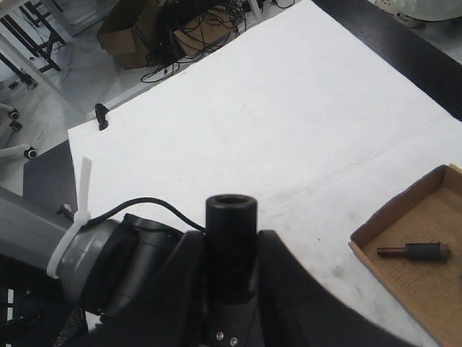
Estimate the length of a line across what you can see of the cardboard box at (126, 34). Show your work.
Actual span ≈ 30.6 cm
Edge pixels: (97, 34), (153, 34)
Apparent span = 153 − 97 = 56 px
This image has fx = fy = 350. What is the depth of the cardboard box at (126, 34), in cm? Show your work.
Distance = focal length × actual span / apparent span = 350 × 30.6 / 56 = 191.2 cm
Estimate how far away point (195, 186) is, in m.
0.585
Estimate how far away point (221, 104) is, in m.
0.671
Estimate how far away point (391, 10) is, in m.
1.657
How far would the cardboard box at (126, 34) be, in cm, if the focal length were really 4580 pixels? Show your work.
Distance = focal length × actual span / apparent span = 4580 × 30.6 / 56 = 2502.6 cm
